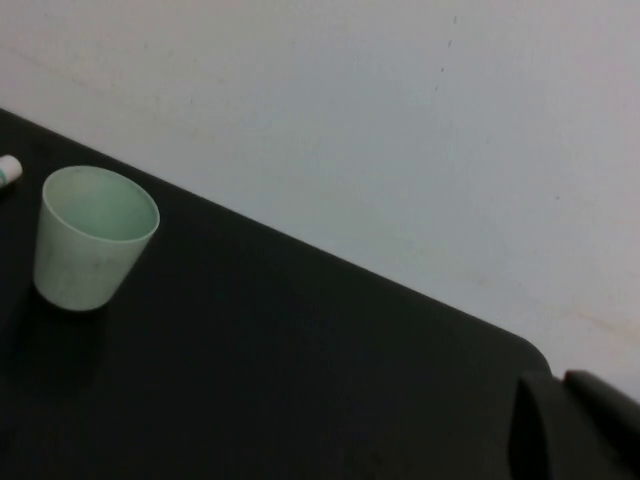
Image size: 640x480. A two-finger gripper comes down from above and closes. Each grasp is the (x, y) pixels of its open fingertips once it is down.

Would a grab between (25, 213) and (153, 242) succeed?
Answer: Yes

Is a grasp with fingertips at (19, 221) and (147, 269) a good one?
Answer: Yes

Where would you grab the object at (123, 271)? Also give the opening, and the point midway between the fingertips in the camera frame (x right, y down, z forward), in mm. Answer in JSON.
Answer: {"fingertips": [[27, 210], [154, 251]], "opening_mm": 90, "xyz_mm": [-159, -11, 440]}

